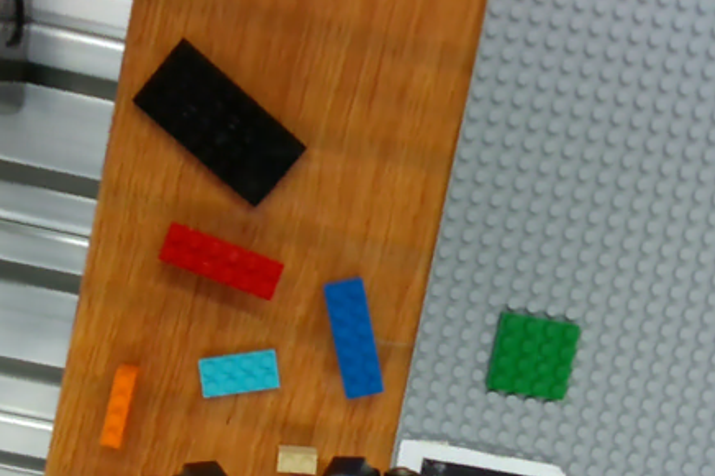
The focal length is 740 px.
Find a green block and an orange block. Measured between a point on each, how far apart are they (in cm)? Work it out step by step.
Green block: pixel (535, 343), depth ≈ 30.4 cm
Orange block: pixel (123, 379), depth ≈ 29.9 cm
Offset in the image plane ≈ 16.8 cm
Depth offset = 30.4 - 29.9 = 0.5 cm
Straight-line distance = sqrt(offset in the image plane^2 + depth offset^2) = sqrt(16.8^2 + 0.5^2) = 16.8 cm
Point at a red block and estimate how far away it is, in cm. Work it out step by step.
Pixel: (204, 255)
Edges: (166, 240), (277, 282)
Apparent span = sqrt((277 - 166)^2 + (282 - 240)^2) = 119 px
True span ≈ 4.7 cm
Distance = focal length * true span / apparent span = 740 * 4.7 / 119 = 29.2 cm
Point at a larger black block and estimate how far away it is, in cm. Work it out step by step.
Pixel: (194, 100)
Edges: (157, 69), (280, 178)
Apparent span = sqrt((280 - 157)^2 + (178 - 69)^2) = 164 px
True span ≈ 6.3 cm
Distance = focal length * true span / apparent span = 740 * 6.3 / 164 = 28.4 cm
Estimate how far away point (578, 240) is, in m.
0.301
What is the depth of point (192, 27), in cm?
28.9
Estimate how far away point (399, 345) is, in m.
0.307
